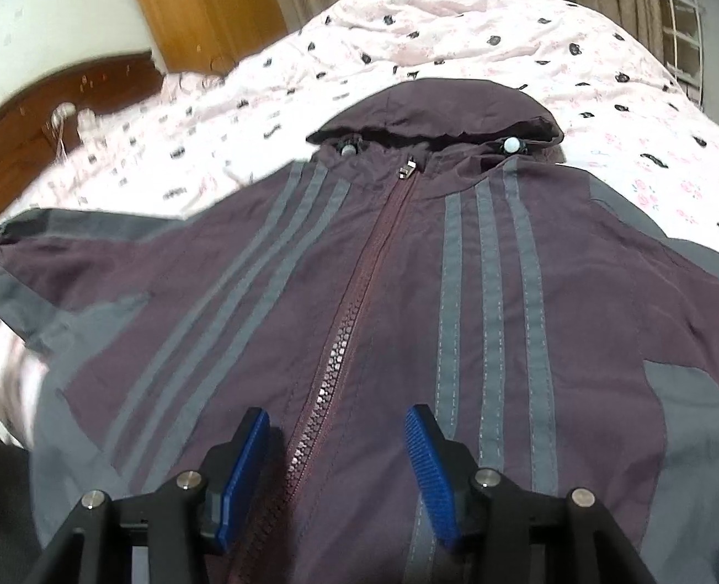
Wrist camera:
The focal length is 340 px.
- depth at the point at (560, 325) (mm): 118
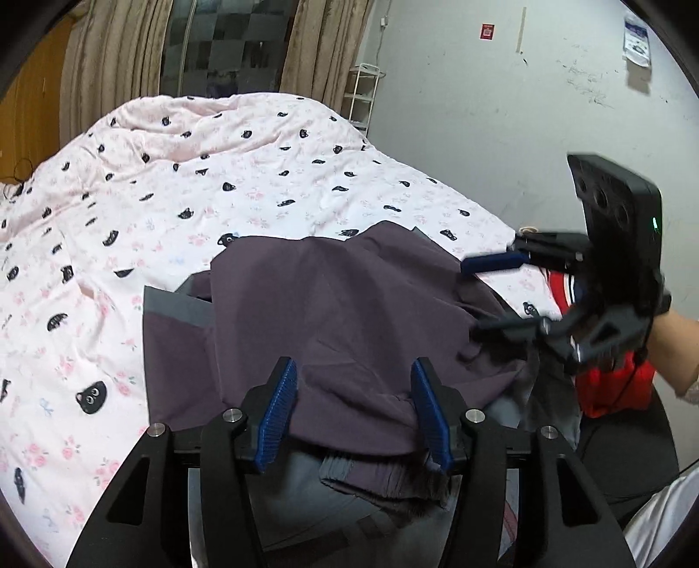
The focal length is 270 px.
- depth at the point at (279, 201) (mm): 409
